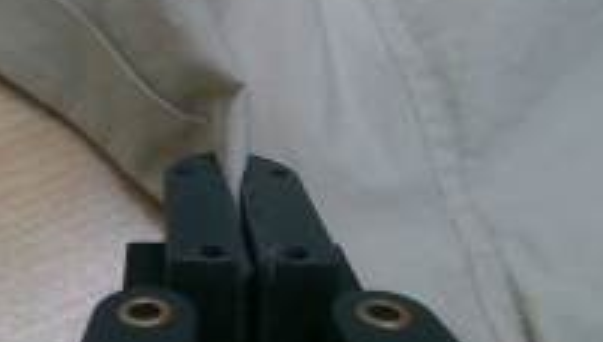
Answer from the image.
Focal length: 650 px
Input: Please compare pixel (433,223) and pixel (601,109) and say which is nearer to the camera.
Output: Pixel (433,223)
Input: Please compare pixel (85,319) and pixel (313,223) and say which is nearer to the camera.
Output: Pixel (313,223)
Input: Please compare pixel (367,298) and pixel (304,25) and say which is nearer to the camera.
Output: Pixel (367,298)
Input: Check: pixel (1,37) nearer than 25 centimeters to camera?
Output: Yes
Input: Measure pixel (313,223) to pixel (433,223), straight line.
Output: Roughly 4.2 centimeters
